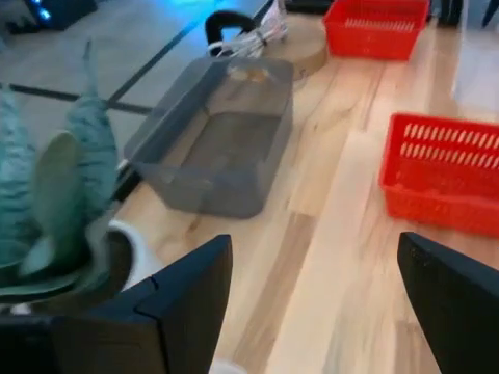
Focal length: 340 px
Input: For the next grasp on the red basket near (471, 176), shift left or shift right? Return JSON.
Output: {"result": "right"}
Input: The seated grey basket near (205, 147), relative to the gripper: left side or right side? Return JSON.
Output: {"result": "left"}
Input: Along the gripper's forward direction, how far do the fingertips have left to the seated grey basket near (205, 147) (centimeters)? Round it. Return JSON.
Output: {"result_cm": 34}
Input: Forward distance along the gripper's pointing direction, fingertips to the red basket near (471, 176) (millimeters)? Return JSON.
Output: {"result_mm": 252}
